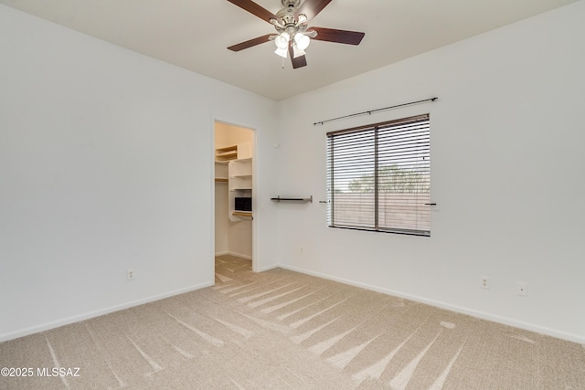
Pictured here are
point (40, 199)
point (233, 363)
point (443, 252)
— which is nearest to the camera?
point (233, 363)

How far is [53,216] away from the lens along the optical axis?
2463 mm

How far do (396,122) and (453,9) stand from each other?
1.19 metres

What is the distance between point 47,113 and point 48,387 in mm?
2198

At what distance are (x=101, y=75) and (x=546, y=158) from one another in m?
4.26

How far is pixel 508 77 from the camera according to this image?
8.27 ft

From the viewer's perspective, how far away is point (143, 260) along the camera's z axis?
3.04m

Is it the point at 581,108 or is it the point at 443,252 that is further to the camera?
the point at 443,252

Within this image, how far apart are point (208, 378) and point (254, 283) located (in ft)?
6.26

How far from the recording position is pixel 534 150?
7.89 feet

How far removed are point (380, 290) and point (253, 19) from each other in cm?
324

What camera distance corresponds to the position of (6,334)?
223 cm

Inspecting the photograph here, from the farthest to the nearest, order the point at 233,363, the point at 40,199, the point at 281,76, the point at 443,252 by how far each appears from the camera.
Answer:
1. the point at 281,76
2. the point at 443,252
3. the point at 40,199
4. the point at 233,363

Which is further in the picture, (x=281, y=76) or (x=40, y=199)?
(x=281, y=76)

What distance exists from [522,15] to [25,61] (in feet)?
14.3

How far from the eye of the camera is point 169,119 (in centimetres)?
326

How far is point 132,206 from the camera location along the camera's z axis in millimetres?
2953

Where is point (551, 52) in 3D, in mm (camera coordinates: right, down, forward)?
(2242, -1234, 2338)

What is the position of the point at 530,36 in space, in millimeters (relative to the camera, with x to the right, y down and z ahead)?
(2129, -1414, 2416)

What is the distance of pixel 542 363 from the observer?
194 centimetres

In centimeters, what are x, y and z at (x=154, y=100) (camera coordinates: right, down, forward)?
(-160, -110, 313)

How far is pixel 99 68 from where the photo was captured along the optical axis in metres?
2.73
